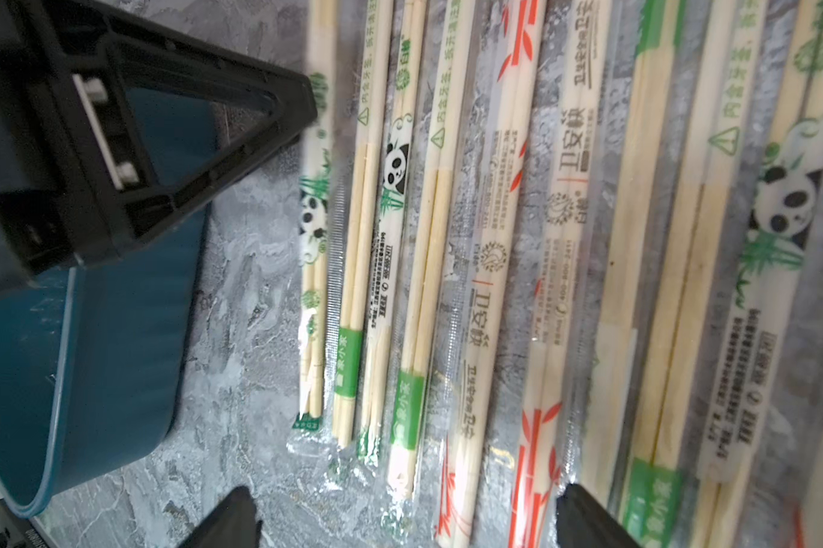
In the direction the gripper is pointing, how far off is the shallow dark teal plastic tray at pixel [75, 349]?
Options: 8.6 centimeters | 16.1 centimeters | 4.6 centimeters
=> 8.6 centimeters
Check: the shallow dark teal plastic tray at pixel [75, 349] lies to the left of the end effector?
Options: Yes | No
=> Yes
